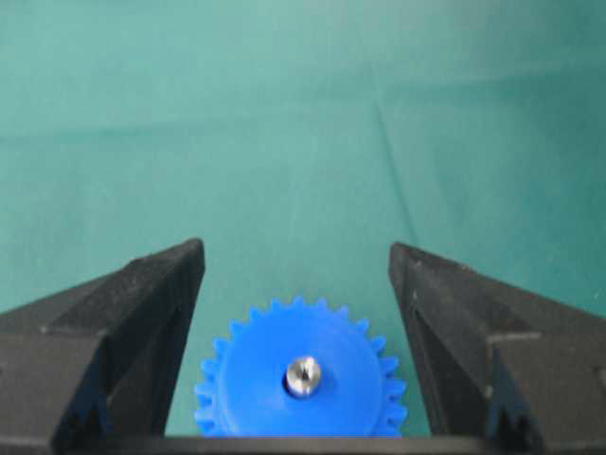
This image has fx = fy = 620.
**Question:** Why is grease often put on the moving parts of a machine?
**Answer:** Grease reduces friction and wear between the parts.

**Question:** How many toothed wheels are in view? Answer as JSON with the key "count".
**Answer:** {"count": 1}

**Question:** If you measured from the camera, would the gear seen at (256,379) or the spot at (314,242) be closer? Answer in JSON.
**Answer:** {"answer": "gear seen at (256,379)"}

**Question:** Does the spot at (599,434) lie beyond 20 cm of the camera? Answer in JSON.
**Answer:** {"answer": false}

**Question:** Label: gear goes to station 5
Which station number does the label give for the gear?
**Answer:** The label gives station 5.

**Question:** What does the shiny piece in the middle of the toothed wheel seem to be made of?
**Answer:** Metal

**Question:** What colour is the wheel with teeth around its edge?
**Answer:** Blue

